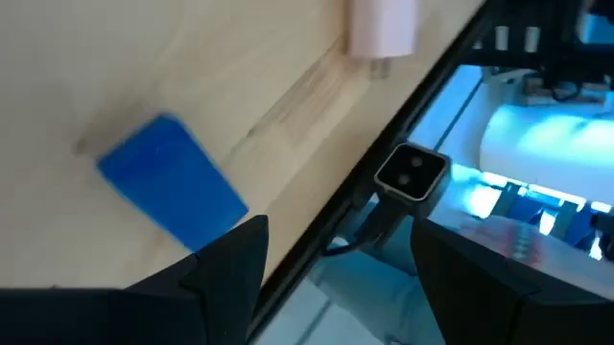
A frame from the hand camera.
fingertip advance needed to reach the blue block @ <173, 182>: 2.4 cm
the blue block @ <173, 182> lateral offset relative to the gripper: left: 6.7 cm
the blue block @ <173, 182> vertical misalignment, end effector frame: up: 0.9 cm
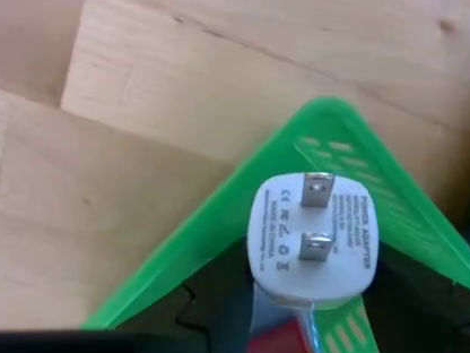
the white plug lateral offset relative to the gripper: left: 0.3 cm
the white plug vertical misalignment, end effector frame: up: 1.6 cm
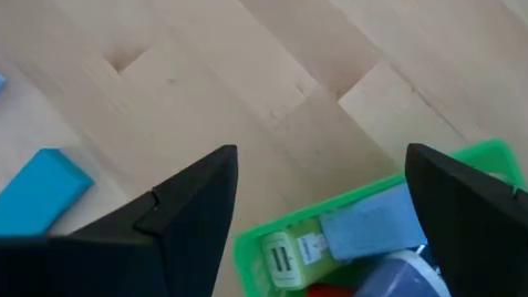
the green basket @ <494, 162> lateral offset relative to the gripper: right: 9.7 cm
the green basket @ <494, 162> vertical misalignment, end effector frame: down: 4.3 cm
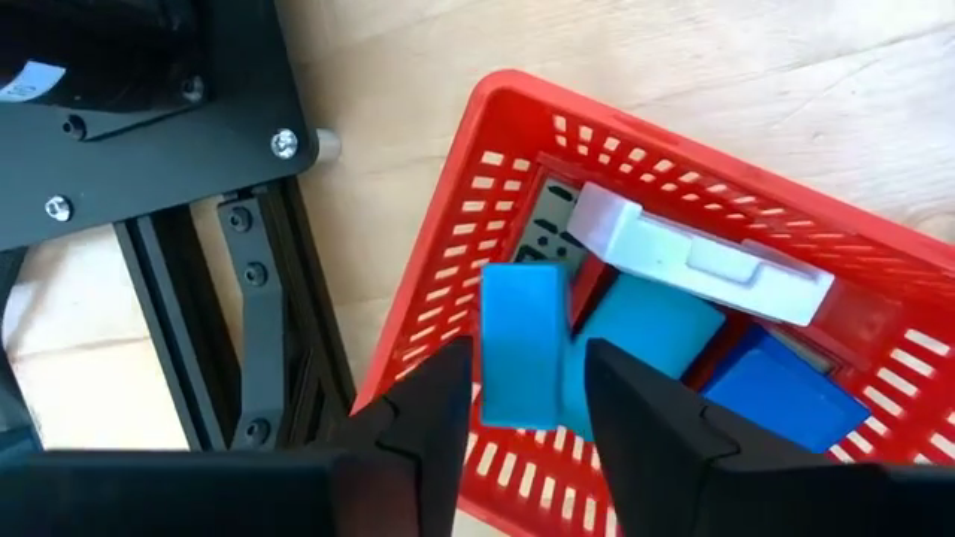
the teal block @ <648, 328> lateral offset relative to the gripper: right: 3.8 cm
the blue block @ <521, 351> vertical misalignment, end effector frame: up: 0.5 cm
